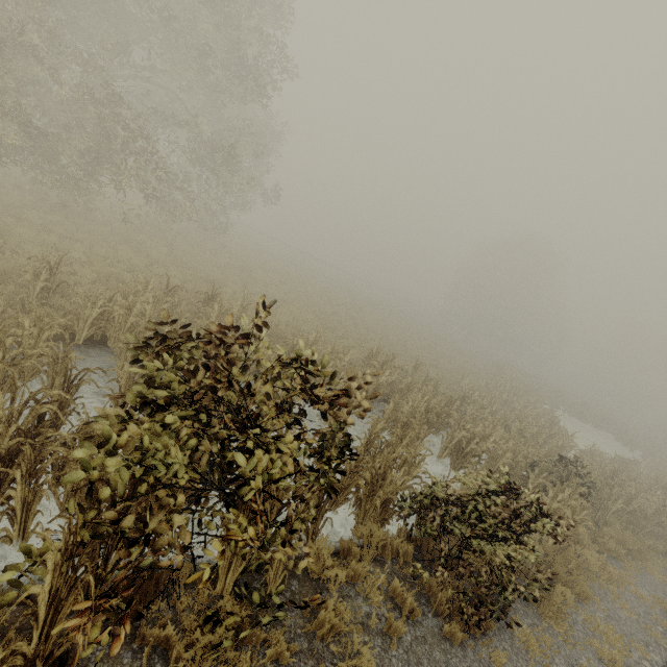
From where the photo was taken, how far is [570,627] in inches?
271

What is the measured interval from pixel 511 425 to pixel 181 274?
664 inches

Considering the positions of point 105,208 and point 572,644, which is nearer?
point 572,644

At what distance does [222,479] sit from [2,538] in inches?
103

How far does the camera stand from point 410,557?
6.52 metres

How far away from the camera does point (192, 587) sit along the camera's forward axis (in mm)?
4488

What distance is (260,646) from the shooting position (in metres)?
4.12

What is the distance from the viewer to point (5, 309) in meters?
7.73

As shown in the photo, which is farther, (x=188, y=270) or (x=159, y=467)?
(x=188, y=270)

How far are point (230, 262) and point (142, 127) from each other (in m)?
8.98

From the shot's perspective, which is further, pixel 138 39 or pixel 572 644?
pixel 138 39

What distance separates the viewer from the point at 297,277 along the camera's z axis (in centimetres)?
2897

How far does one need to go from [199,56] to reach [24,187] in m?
10.3

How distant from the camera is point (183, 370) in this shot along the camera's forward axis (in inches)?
148

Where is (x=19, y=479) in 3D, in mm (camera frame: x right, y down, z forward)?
(-3574, 1665, 3793)

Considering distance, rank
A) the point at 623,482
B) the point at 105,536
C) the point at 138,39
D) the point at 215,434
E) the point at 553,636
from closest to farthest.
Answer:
the point at 105,536 < the point at 215,434 < the point at 553,636 < the point at 623,482 < the point at 138,39

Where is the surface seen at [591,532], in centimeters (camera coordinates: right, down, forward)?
(830, 639, 1073)

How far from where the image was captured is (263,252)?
111ft

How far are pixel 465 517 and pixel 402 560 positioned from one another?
1496 millimetres

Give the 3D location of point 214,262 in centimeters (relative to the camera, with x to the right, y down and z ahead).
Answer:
(-742, -444, 2073)

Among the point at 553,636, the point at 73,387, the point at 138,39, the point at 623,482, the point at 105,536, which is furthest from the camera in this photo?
the point at 138,39
